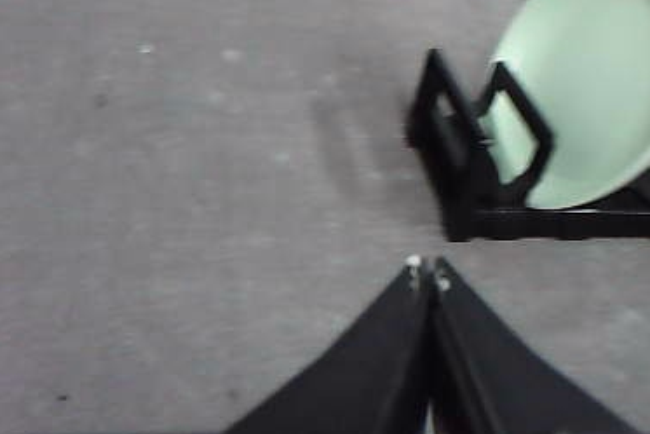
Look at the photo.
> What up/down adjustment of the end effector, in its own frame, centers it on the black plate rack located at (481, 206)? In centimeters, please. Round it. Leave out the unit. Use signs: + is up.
-15
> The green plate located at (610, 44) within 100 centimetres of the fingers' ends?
yes
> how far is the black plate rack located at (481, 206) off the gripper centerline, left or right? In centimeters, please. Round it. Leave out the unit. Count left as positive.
-3
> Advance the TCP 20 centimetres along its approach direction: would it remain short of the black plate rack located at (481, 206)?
yes
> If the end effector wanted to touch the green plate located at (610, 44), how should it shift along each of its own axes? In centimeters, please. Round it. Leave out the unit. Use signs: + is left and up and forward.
[-13, -7, 42]
